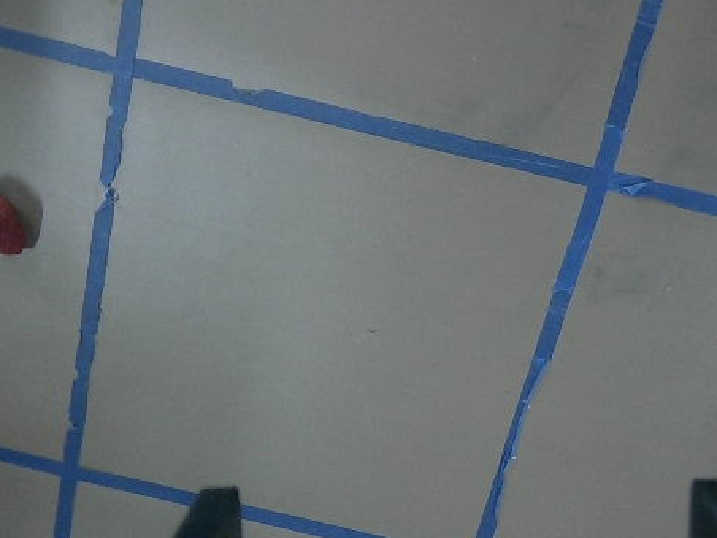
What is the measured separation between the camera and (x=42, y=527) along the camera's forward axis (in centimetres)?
45.8

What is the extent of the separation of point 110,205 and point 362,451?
0.191 meters

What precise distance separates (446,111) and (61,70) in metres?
0.193

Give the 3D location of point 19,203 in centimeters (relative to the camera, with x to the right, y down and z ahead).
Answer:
(-17.7, -3.4, 39.6)

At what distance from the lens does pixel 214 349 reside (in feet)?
1.346

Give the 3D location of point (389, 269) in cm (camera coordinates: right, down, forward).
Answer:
(1.6, 0.0, 38.6)

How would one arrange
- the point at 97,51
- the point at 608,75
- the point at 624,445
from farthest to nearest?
1. the point at 624,445
2. the point at 97,51
3. the point at 608,75

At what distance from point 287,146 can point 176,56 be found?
6.9cm

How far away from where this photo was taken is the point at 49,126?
1.252 ft

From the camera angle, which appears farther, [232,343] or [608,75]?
[232,343]

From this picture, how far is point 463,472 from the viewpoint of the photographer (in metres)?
0.418

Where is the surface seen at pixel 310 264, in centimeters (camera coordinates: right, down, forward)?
(-2.5, -0.3, 38.9)

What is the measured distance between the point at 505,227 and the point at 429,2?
11.7cm

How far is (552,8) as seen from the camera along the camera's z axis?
33.8 centimetres

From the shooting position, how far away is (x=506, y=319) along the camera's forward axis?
1.270 ft

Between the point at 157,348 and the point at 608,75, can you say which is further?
the point at 157,348

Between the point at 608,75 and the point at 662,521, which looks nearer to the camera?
the point at 608,75

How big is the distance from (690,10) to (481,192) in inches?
5.12

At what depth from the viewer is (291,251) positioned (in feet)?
1.274

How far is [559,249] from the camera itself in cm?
37.3

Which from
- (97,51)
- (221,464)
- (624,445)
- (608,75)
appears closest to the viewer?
(608,75)

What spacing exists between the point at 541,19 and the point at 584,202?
92 mm

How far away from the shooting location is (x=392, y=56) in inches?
13.88
